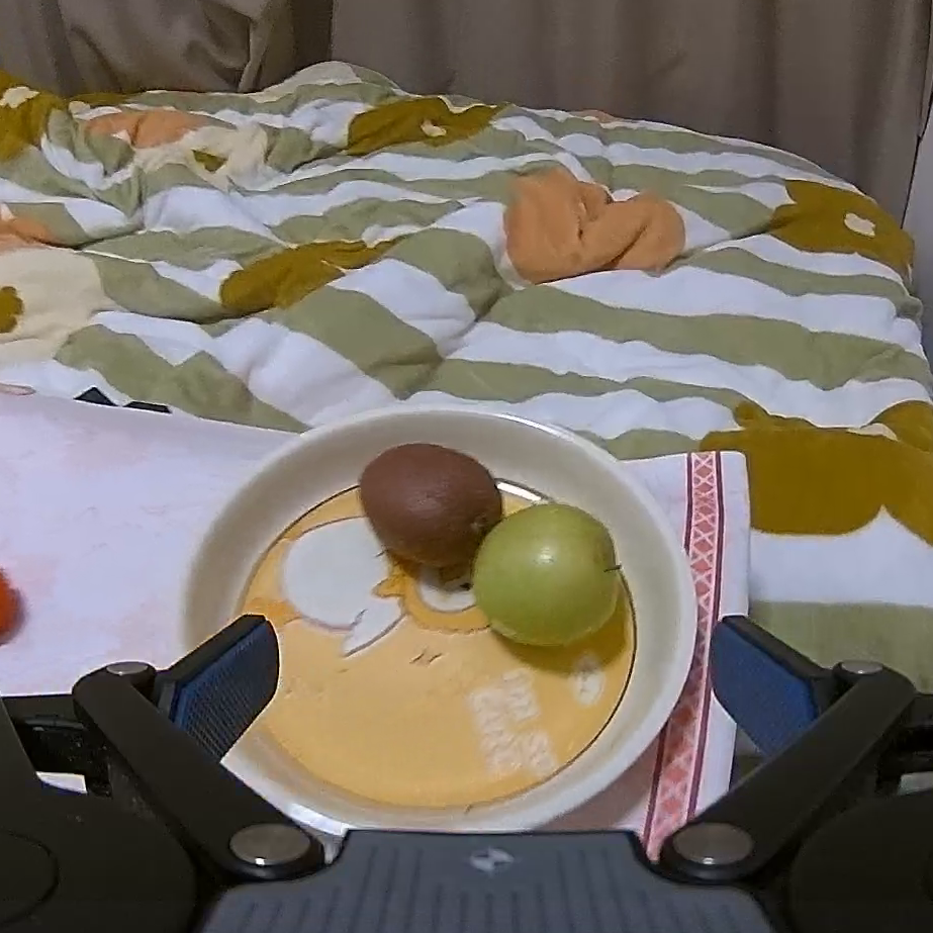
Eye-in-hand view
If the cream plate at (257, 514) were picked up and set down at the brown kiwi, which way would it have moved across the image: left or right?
Right.
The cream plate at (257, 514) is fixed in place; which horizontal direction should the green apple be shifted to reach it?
Left.
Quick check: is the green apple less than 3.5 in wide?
Yep.
